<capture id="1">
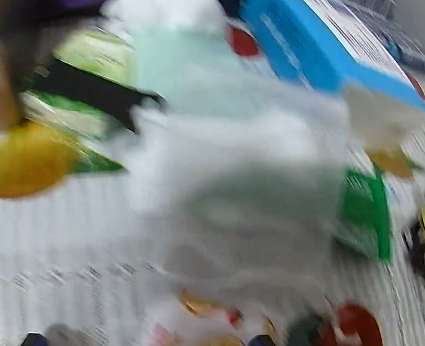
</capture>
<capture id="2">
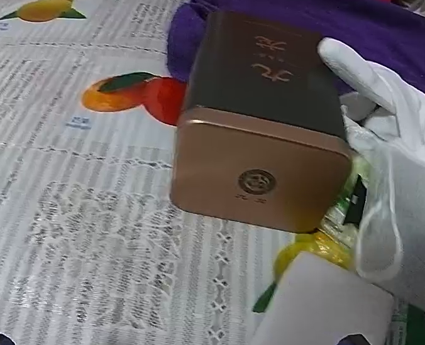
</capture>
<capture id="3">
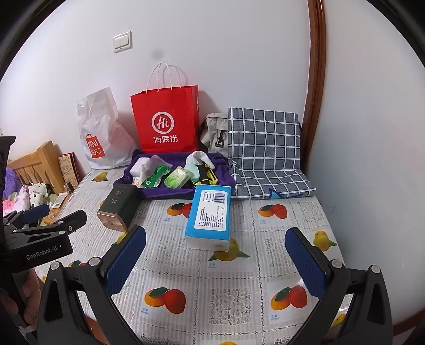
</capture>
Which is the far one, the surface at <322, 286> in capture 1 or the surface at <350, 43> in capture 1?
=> the surface at <350, 43> in capture 1
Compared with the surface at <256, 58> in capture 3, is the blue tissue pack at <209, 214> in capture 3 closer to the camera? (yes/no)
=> yes
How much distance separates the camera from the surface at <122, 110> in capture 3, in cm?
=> 60.4 centimeters
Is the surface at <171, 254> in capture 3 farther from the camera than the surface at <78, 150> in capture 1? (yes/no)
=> yes
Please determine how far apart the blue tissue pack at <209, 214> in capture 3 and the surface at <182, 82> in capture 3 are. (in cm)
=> 52.2 centimeters
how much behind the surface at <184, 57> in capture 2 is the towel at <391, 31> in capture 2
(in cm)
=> 15.7 centimeters
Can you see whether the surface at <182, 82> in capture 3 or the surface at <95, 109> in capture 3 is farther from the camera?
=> the surface at <182, 82> in capture 3
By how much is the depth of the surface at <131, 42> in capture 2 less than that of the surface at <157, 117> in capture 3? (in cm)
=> 21.2 centimeters
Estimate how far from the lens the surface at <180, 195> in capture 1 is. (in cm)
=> 14.2 centimeters
